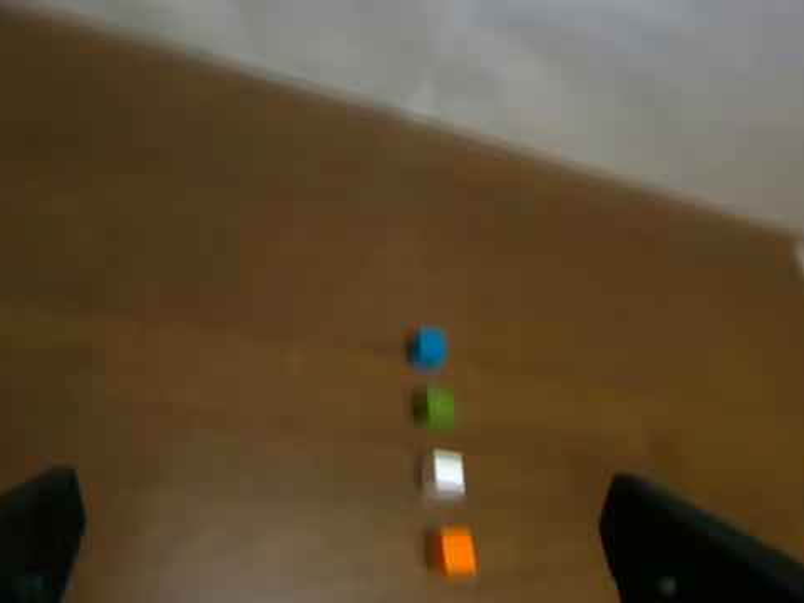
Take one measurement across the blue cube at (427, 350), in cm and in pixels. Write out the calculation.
Actual span ≈ 4.1 cm
Edges: (427, 327), (427, 369)
Apparent span = 369 - 327 = 42 px
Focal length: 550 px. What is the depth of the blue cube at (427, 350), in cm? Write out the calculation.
Distance from the camera = focal length · actual span / apparent span = 550 · 4.1 / 42 = 53.7 cm
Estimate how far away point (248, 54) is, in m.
0.674
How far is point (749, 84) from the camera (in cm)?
71.5
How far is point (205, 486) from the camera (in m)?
0.405
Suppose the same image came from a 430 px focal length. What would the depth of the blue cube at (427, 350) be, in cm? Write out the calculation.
Distance from the camera = focal length · actual span / apparent span = 430 · 4.1 / 42 = 42.0 cm
